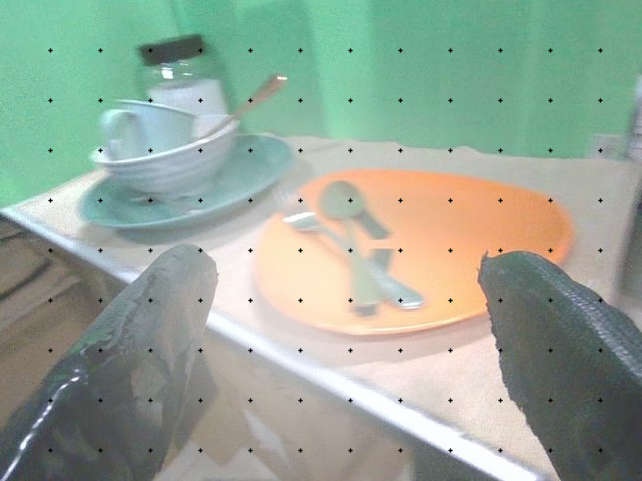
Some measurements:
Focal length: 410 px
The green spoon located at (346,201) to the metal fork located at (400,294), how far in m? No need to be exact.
0.13m
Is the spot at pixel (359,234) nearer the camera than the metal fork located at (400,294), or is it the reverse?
the metal fork located at (400,294)
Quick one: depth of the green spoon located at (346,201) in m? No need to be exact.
0.35m
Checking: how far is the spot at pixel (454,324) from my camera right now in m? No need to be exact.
0.22m
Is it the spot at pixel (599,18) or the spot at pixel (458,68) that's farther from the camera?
the spot at pixel (458,68)
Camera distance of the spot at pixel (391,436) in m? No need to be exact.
0.18m
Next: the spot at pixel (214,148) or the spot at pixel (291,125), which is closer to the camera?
the spot at pixel (214,148)
